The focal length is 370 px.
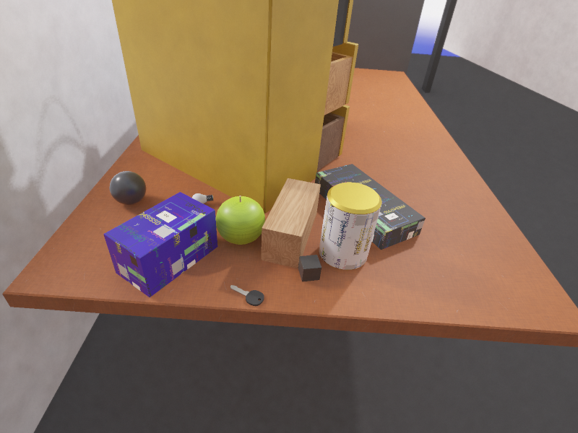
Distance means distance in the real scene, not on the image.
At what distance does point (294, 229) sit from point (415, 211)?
0.22 meters

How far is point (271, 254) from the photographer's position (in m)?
0.53

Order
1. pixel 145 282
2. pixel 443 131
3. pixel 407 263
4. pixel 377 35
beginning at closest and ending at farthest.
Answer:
pixel 145 282 → pixel 407 263 → pixel 443 131 → pixel 377 35

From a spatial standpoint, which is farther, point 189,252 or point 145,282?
point 189,252

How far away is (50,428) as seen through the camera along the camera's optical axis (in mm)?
964

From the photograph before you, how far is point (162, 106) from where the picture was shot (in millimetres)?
666

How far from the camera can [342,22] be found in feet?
1.96

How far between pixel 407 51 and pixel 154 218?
4.059ft

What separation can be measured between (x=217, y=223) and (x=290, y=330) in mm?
814

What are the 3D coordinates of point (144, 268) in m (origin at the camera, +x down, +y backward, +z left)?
(0.063, -0.442, 0.175)

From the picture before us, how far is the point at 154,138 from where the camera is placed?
0.73 meters

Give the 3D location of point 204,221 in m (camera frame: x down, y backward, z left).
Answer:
(0.006, -0.503, 0.117)

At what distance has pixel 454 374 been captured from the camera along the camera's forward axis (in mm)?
1159

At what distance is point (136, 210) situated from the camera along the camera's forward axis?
24.25 inches

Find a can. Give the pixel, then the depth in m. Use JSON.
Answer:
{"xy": [349, 225], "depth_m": 0.481}

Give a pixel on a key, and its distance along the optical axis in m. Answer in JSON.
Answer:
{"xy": [250, 296], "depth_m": 0.481}

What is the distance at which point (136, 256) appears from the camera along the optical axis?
0.43 metres

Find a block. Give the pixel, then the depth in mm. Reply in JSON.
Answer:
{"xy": [309, 268], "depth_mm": 498}

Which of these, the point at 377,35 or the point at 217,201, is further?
the point at 377,35

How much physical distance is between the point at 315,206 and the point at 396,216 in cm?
13.1
